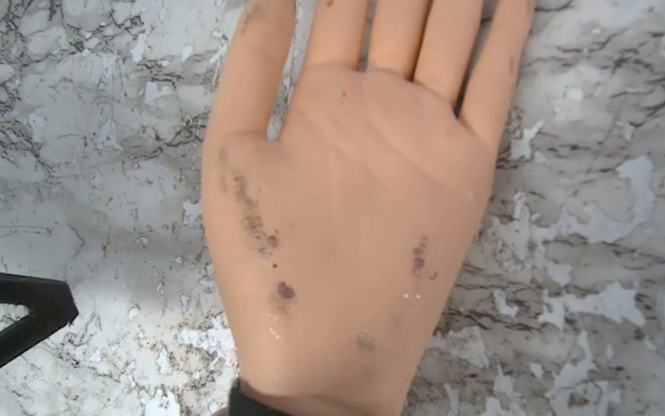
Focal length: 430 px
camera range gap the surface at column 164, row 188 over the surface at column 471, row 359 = 6 centimeters.
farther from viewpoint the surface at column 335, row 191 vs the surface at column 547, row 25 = The surface at column 547, row 25.
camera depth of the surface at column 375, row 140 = 13 centimeters.
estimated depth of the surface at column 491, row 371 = 14 centimeters.
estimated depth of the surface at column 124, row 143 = 22 centimeters.
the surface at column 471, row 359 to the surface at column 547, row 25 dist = 10 centimeters.
